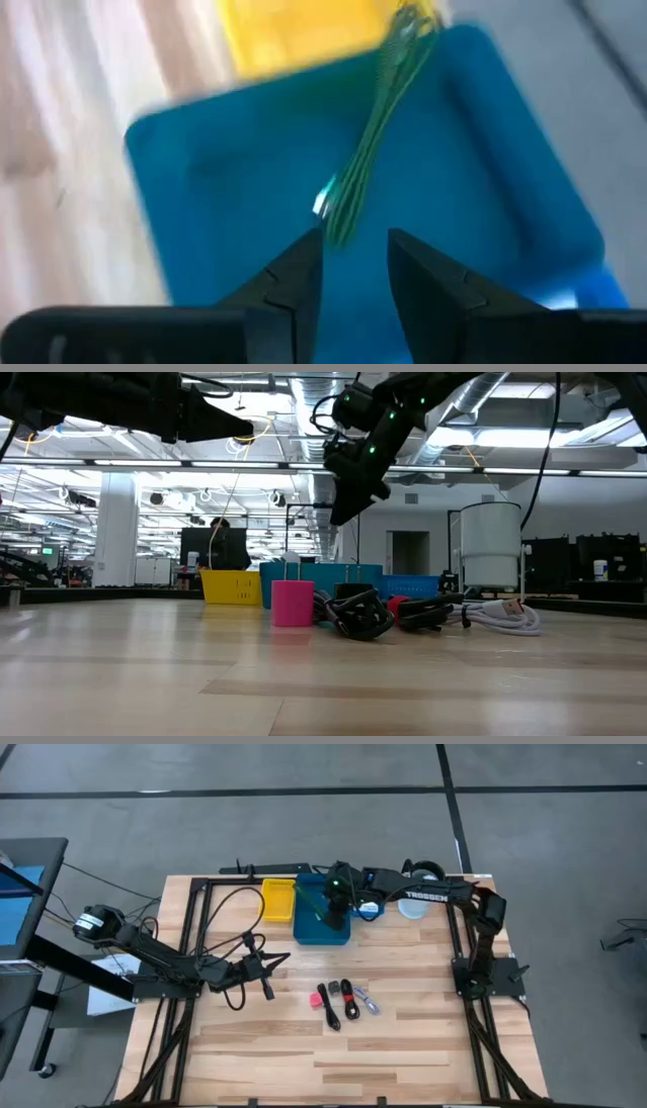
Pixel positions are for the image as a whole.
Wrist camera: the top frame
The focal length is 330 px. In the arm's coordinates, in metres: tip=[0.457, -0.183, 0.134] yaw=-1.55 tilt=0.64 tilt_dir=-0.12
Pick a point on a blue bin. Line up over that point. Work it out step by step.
Blue bin: at (202, 192)
Spot straight below the gripper: (319, 260)
Error right in the image: about -0.089 m
Error up in the image: about 0.050 m
Image right, in the arm's axes = (cos(yaw), sin(yaw)) = (cos(-1.55), sin(-1.55)) = (0.021, -1.000)
Image up, in the arm's axes = (-sin(yaw), cos(yaw)) = (1.000, 0.021)
Move = error right * image right + error up * image up = -0.089 * (0.021, -1.000) + 0.050 * (1.000, 0.021) = (0.048, 0.090) m
New position = tip + move = (0.457, -0.183) + (0.048, 0.090) = (0.505, -0.093) m
Distance to move = sqrt(0.048^2 + 0.090^2) = 0.102 m
Lined up already (within 0.02 m)? 0.102 >= 0.02, so no
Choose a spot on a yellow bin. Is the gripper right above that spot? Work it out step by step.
Yellow bin: at (304, 30)
Spot straight below the gripper: (319, 260)
Error right in the image: about -0.015 m
Error up in the image: about 0.194 m
Image right, in the arm's axes = (cos(yaw), sin(yaw)) = (cos(-1.55), sin(-1.55)) = (0.021, -1.000)
Image up, in the arm's axes = (-sin(yaw), cos(yaw)) = (1.000, 0.021)
Move = error right * image right + error up * image up = -0.015 * (0.021, -1.000) + 0.194 * (1.000, 0.021) = (0.194, 0.019) m
New position = tip + move = (0.457, -0.183) + (0.194, 0.019) = (0.651, -0.164) m
Distance to move = sqrt(0.194^2 + 0.019^2) = 0.195 m
Lined up (within 0.02 m)? 0.195 >= 0.02, so no
